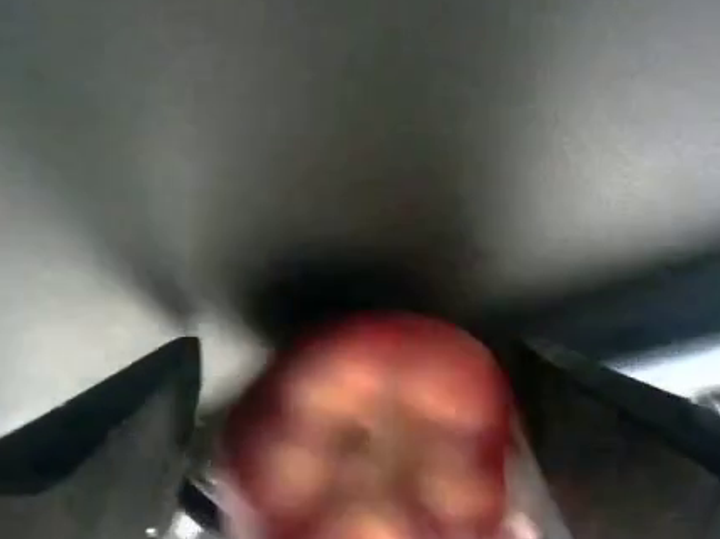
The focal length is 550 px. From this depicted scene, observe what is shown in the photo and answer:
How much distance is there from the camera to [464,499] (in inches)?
3.73

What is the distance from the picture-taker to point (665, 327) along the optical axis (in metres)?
0.143

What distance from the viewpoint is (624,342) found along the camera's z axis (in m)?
0.147

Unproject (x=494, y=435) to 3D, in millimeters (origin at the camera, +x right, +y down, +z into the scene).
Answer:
(24, 30, 101)

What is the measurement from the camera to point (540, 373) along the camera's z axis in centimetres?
9.8

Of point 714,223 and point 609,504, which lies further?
point 714,223

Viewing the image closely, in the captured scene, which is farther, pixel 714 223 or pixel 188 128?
pixel 714 223

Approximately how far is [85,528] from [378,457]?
0.050 metres

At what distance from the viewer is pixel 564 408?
91 mm

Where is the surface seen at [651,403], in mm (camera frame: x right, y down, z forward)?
(41, 19, 79)

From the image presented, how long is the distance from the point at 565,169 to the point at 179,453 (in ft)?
0.263

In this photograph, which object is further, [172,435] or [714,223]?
[714,223]

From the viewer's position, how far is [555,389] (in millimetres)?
93

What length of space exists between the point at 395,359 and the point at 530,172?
1.60 inches

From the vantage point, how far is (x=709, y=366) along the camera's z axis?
141mm

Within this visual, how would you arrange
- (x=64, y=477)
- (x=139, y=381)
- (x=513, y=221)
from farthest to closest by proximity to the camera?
1. (x=513, y=221)
2. (x=139, y=381)
3. (x=64, y=477)

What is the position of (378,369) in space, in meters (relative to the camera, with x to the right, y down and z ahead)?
(0.003, 0.019, 0.103)

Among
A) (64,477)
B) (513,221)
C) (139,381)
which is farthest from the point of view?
(513,221)

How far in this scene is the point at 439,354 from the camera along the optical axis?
0.343 ft

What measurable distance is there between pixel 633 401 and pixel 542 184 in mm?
38

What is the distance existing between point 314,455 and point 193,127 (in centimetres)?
6.0

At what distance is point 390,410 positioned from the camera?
100 millimetres
